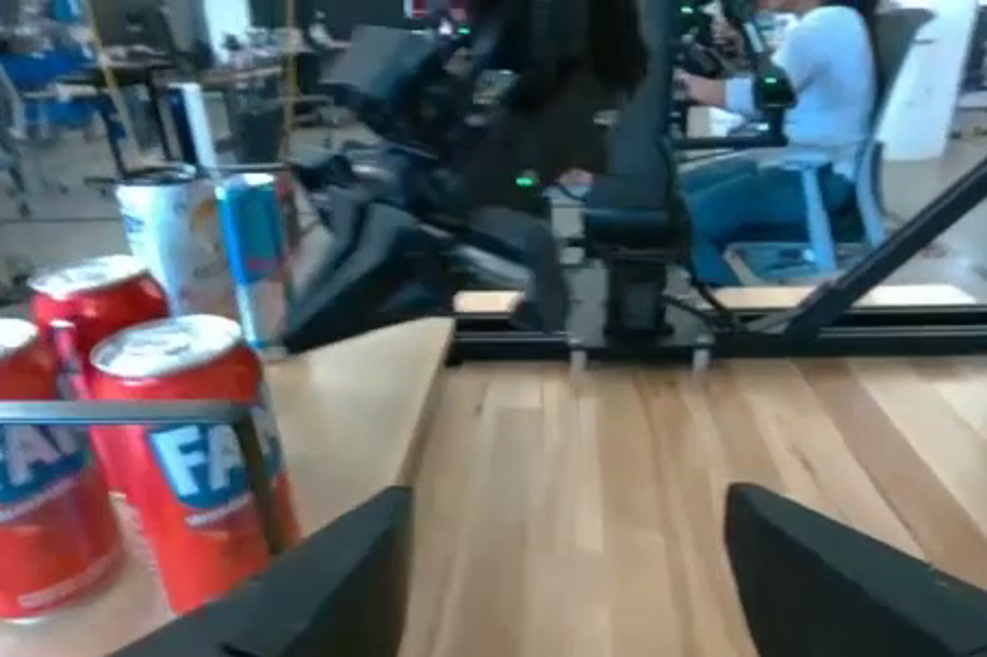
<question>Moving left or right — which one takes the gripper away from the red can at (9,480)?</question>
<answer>right</answer>
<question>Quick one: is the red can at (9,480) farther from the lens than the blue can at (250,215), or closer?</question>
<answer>closer</answer>
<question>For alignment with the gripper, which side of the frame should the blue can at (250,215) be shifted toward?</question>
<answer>right</answer>
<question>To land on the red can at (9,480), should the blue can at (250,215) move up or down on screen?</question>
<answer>down</answer>
